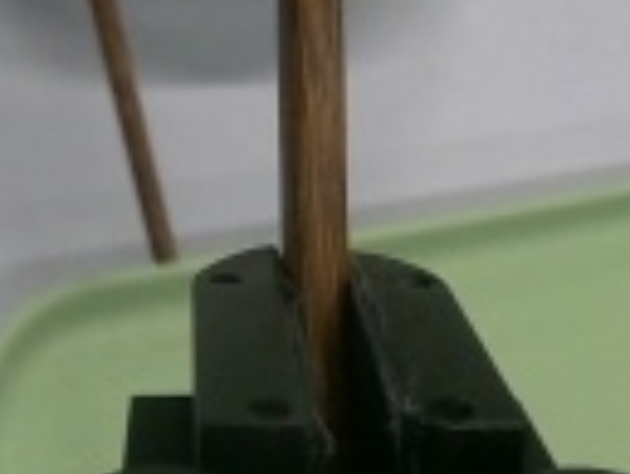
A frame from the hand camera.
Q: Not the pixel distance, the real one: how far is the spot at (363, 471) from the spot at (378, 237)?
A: about 15.5 centimetres
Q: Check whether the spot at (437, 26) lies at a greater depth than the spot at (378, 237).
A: yes
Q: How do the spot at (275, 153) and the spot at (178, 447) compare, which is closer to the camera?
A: the spot at (178, 447)
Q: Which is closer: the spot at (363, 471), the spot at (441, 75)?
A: the spot at (363, 471)
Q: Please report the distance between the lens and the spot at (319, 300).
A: about 10.0 centimetres
